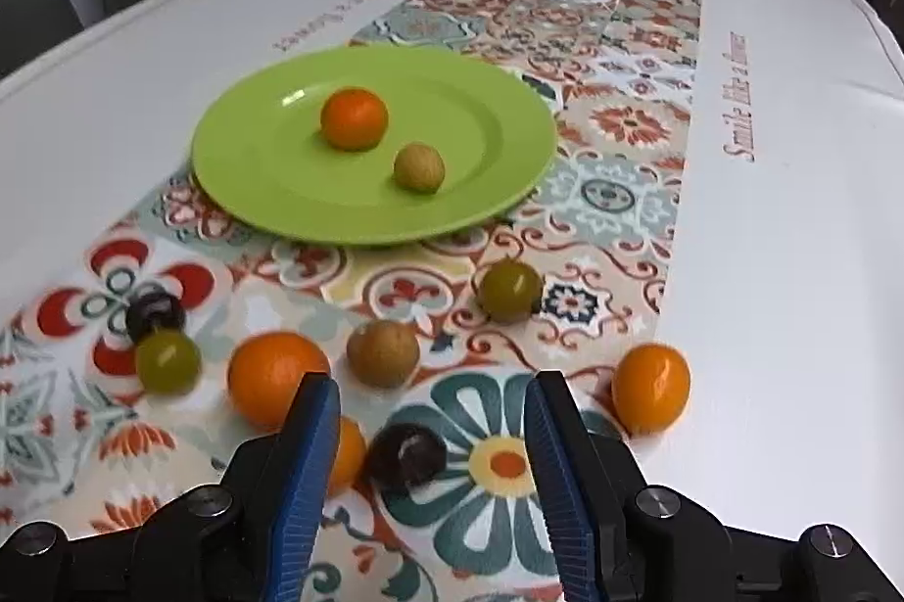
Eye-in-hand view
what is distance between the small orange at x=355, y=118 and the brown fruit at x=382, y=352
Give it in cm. ~16.5 centimeters
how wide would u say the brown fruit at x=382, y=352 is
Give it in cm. ~2.9 centimeters
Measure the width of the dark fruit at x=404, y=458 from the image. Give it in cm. ~2.8 centimeters
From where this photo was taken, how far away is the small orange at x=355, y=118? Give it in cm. ~34.8 centimeters
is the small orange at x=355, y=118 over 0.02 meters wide yes
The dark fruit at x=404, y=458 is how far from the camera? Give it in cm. ~19.4 centimeters
